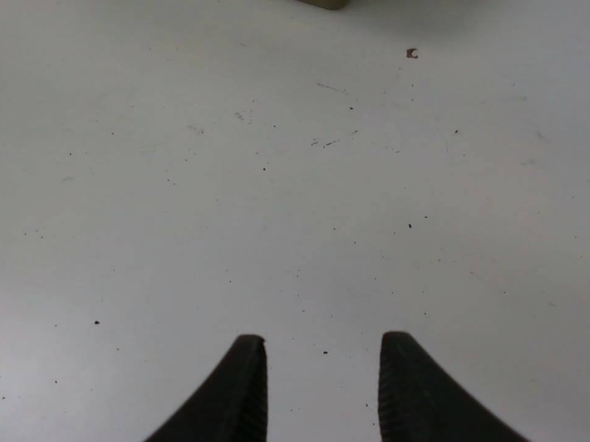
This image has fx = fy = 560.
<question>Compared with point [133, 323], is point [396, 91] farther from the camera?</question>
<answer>Yes</answer>
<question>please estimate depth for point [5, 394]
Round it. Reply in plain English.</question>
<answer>Roughly 28 centimeters from the viewpoint.</answer>
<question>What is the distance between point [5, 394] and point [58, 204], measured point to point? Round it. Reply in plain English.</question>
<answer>~11 centimeters</answer>
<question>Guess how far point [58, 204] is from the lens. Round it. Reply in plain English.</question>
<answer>33 centimeters or so.</answer>
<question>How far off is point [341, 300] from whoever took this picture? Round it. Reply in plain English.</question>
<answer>About 29 centimeters from the camera.</answer>
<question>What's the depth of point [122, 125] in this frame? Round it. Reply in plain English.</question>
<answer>Point [122, 125] sits about 36 centimeters away.</answer>
